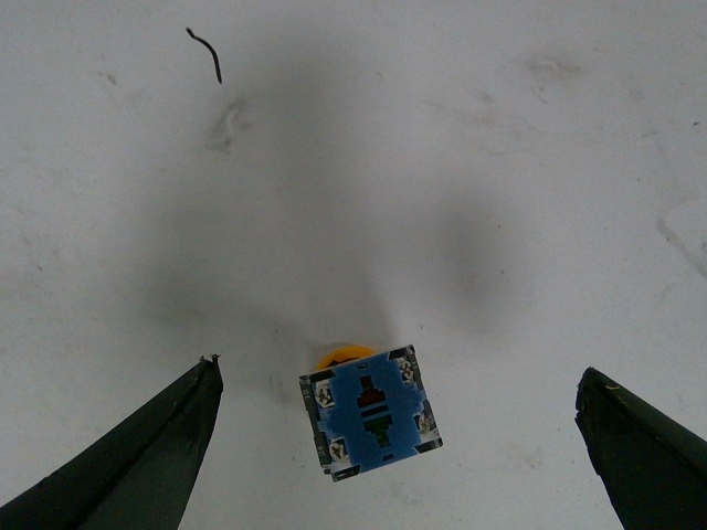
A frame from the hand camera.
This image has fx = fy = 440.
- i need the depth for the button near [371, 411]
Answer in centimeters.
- Approx. 12.1 cm.
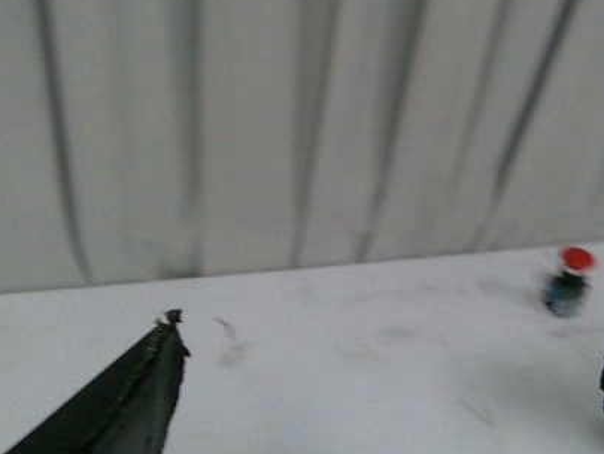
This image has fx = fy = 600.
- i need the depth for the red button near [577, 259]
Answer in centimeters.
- Approx. 63.9 cm.
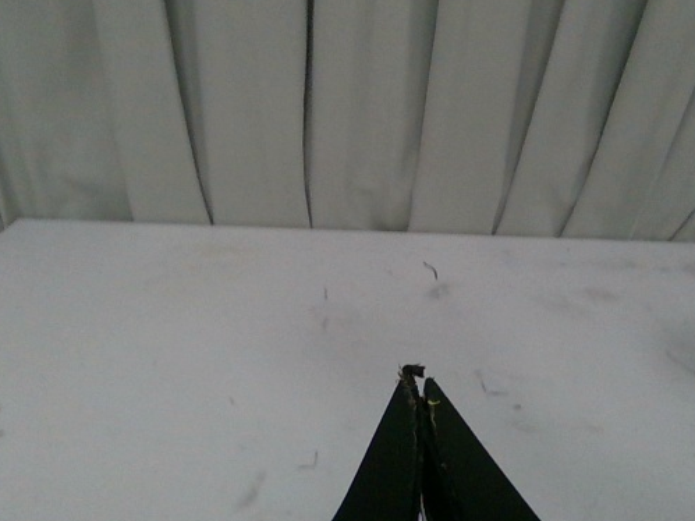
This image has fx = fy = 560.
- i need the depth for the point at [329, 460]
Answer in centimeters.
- Approx. 39.8 cm.
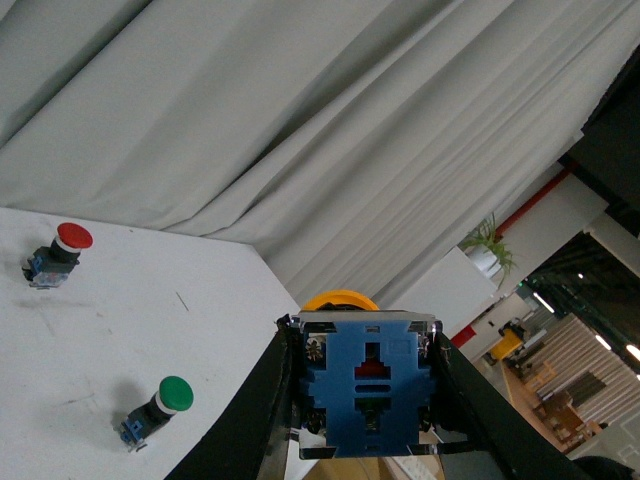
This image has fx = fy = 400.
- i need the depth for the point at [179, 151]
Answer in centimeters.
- Approx. 57.8 cm.
